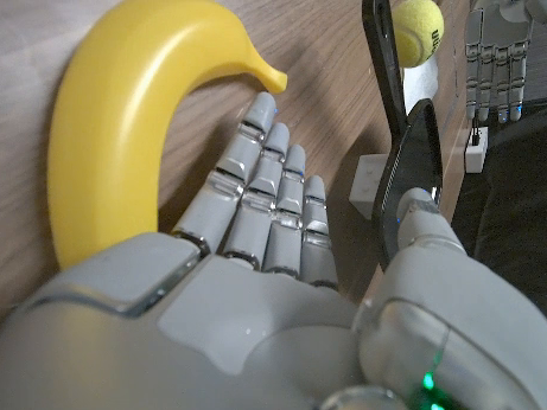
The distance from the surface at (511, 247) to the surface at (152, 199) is 747 mm.
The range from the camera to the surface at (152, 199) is 115 mm.
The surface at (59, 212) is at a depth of 103 mm.
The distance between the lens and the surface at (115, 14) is 114 mm.
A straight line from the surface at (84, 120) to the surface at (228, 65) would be 74 mm long.
